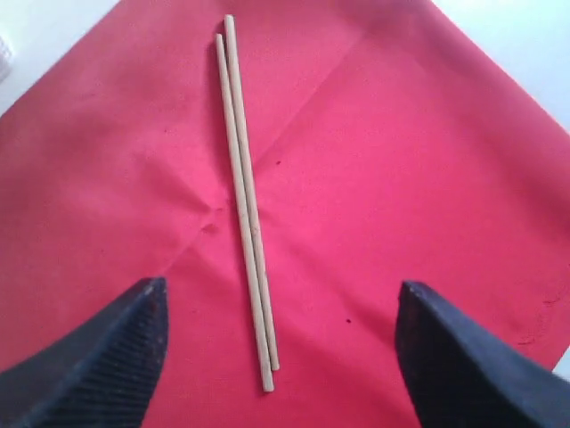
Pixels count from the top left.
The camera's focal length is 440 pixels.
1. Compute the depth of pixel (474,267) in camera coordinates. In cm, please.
32.4 cm.
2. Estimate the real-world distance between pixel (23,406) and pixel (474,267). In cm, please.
31.7 cm.
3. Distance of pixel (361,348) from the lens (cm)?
30.4 cm.
